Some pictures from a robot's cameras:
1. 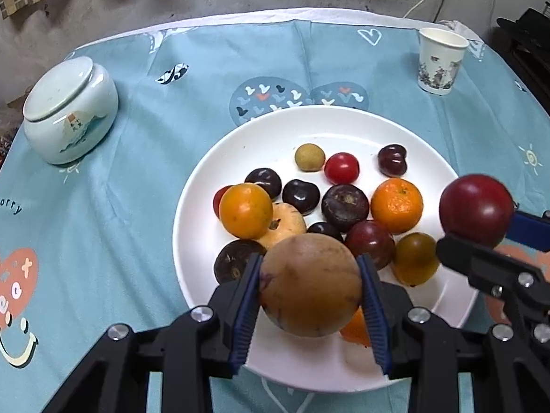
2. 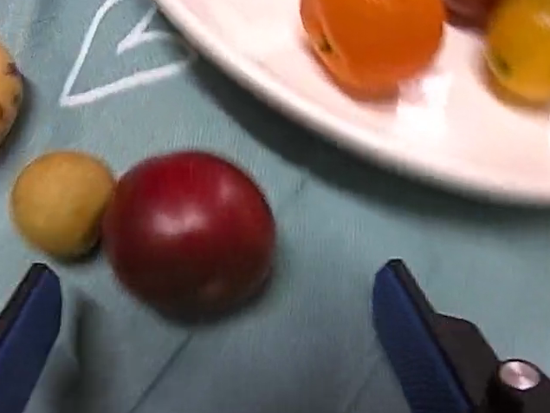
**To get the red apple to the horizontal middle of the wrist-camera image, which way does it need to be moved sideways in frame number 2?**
Right

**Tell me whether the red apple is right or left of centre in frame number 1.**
Right

